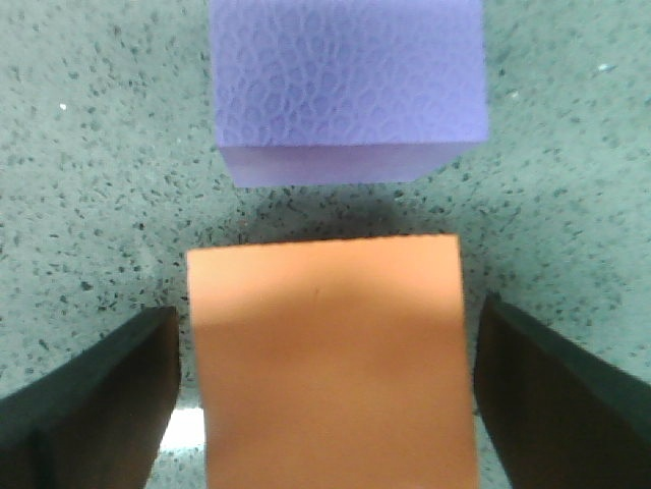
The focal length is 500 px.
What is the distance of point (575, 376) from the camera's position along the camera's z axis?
78 mm

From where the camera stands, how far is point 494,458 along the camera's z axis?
0.167m

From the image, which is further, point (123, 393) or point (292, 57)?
point (292, 57)

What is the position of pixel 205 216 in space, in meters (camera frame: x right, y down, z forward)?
(-0.039, -0.002, 0.163)

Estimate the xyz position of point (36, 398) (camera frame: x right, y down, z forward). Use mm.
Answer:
(-41, 25, 71)

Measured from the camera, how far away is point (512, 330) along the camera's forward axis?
0.097 m

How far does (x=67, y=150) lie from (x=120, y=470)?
111 mm

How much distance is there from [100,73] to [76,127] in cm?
1.9

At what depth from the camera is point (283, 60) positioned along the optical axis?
10.7 cm

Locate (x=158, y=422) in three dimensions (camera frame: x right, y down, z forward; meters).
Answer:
(-0.033, 0.039, 0.098)

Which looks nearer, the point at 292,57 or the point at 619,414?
the point at 619,414

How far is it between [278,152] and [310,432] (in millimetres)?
61

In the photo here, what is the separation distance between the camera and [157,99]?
164 millimetres

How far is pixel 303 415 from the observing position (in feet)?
0.344

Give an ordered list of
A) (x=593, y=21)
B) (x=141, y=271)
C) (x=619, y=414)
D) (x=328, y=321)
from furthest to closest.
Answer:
(x=593, y=21), (x=141, y=271), (x=328, y=321), (x=619, y=414)

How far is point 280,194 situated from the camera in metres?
0.166

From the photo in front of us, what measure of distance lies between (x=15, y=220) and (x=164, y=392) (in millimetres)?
92

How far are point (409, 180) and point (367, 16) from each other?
0.219 feet

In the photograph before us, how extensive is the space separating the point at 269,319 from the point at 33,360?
3.74 inches

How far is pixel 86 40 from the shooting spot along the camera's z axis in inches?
6.42

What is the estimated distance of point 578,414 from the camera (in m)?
0.077

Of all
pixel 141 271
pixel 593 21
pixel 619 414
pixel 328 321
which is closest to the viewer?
pixel 619 414

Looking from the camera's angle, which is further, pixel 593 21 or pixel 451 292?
pixel 593 21
